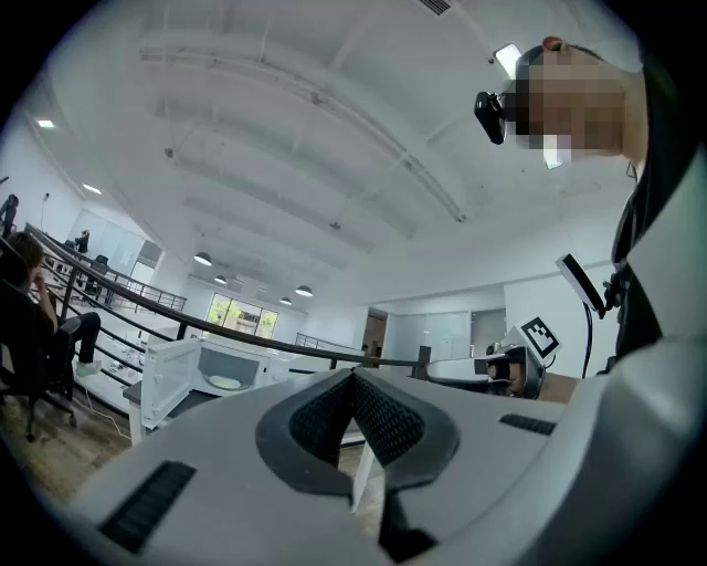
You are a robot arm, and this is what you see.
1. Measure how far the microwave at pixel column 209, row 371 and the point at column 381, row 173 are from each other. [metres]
3.19 meters.
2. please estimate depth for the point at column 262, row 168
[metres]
2.68 meters.
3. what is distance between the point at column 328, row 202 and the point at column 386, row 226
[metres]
1.40 meters.
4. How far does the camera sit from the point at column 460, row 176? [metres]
1.95 meters.
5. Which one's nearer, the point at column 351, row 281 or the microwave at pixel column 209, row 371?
The microwave at pixel column 209, row 371.
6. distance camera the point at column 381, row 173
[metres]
2.46 meters.
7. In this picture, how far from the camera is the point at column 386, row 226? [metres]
3.73 meters.
